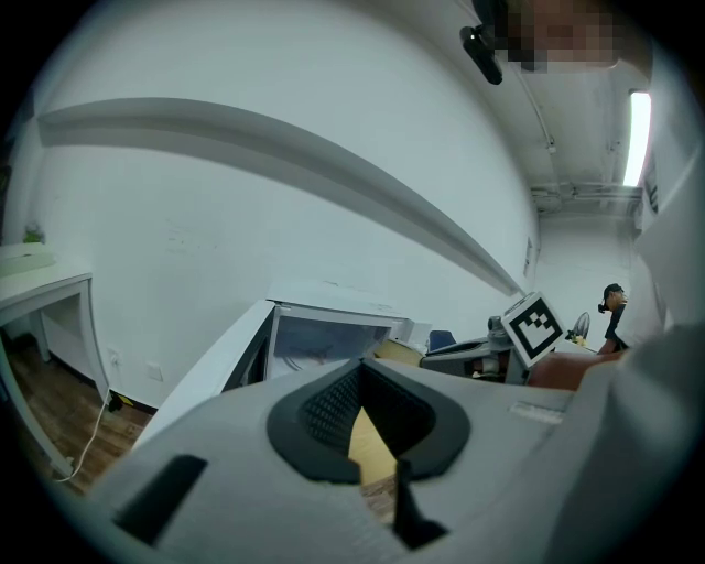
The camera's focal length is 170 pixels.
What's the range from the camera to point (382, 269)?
859mm
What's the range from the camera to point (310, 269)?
700mm
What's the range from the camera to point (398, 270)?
905mm
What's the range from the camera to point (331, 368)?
95mm
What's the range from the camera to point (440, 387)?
69mm
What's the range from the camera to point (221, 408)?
49mm
